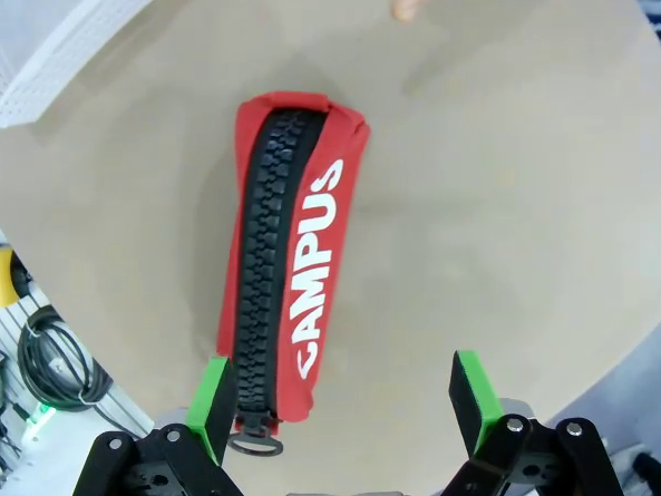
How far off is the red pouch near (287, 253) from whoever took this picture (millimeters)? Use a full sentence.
The red pouch near (287, 253) has a depth from the camera of 191mm.
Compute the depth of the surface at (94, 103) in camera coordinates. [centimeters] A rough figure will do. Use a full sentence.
The range from the camera to the surface at (94, 103) is 26cm.
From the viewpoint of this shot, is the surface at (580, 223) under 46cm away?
yes
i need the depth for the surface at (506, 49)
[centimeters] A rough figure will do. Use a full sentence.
From where the picture was taken, the surface at (506, 49) is about 26cm away.
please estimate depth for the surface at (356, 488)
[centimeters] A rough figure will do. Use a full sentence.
The distance from the camera to the surface at (356, 488) is 35cm.
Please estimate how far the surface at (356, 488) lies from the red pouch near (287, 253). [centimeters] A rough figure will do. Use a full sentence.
A straight line from the surface at (356, 488) to the red pouch near (287, 253) would be 28cm long.
